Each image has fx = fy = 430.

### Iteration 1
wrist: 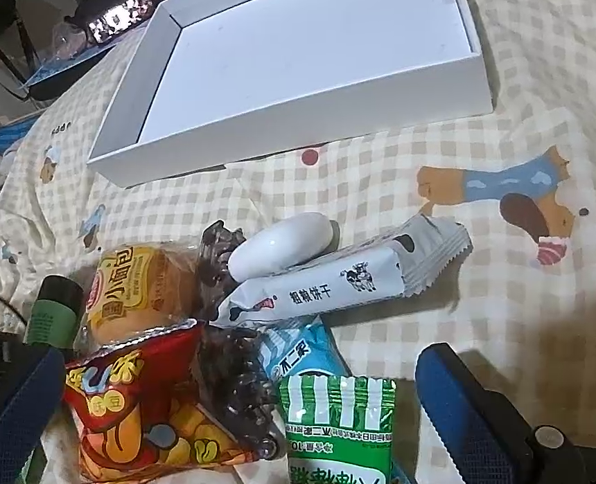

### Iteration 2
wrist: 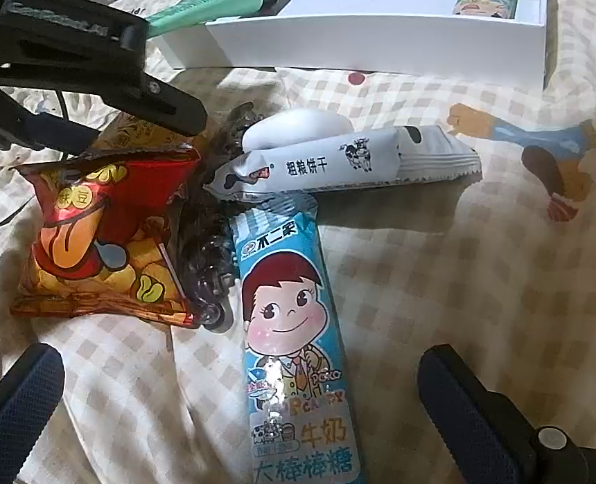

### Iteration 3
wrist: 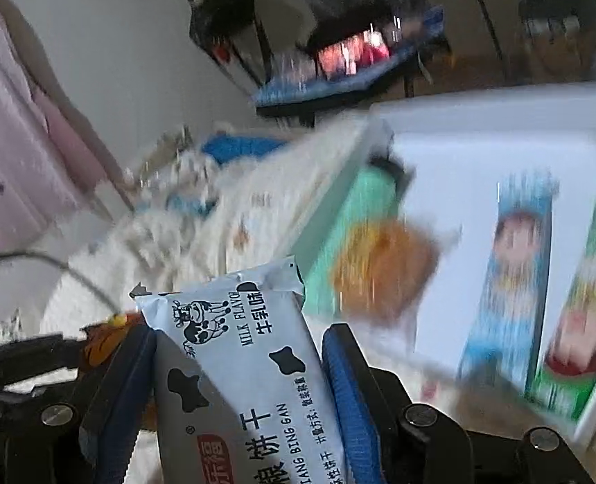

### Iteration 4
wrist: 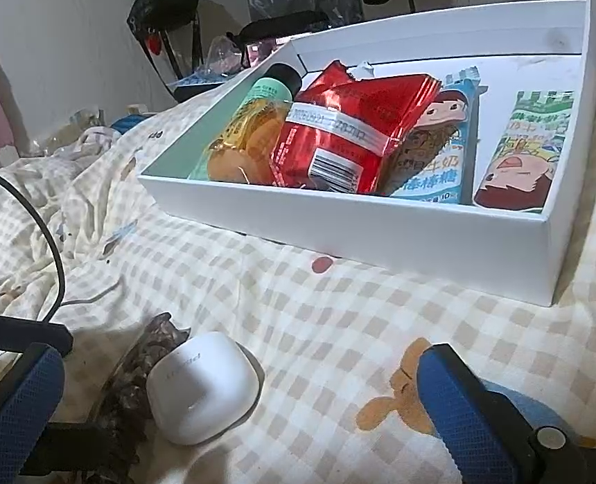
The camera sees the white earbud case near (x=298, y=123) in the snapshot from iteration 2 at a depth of 18 cm.
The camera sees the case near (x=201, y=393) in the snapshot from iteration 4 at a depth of 15 cm.
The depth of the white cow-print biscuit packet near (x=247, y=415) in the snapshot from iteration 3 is 10 cm.
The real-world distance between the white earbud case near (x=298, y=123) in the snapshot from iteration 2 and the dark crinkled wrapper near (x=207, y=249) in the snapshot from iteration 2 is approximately 7 cm.
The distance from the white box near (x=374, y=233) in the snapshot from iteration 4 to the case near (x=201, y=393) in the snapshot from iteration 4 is 9 cm.
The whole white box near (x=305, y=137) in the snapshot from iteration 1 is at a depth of 23 cm.
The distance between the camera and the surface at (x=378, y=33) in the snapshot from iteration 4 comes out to 30 cm.
